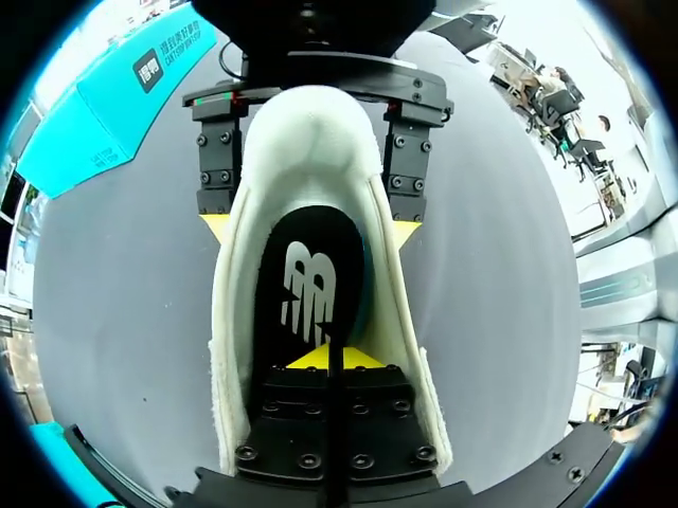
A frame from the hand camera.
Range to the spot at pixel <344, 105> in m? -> 0.061 m
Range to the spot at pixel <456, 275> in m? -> 0.175 m
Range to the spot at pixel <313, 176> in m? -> 0.088 m
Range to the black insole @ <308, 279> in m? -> 0.114 m
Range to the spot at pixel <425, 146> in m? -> 0.094 m
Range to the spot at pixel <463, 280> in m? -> 0.175 m
